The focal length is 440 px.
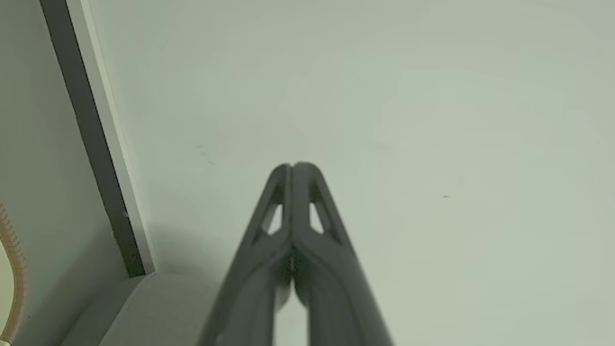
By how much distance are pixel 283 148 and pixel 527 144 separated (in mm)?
250

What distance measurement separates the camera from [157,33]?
462mm

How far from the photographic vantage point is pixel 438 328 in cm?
57.6

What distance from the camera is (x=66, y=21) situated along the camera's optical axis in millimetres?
443

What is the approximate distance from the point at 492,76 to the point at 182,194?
0.384 m

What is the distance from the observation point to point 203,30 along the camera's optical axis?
0.450 m

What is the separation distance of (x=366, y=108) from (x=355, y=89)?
0.076 ft

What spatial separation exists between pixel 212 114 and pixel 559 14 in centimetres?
35.1

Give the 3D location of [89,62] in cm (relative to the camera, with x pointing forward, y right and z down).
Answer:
(47.7, -24.3, -12.3)

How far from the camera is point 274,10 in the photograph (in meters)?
0.425

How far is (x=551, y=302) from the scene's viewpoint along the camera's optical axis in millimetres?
522

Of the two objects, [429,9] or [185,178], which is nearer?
[429,9]

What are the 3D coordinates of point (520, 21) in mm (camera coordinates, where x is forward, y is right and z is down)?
(387, 186, -132)

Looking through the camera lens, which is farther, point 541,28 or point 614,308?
point 614,308

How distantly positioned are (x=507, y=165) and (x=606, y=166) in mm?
90

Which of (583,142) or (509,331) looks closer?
(583,142)

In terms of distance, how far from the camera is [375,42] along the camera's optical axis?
1.383 feet

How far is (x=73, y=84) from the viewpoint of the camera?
0.482 metres

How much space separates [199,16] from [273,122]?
135 millimetres

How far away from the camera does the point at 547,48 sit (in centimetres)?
39.4

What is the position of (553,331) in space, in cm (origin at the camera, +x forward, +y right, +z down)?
(54.2, 29.7, 19.2)
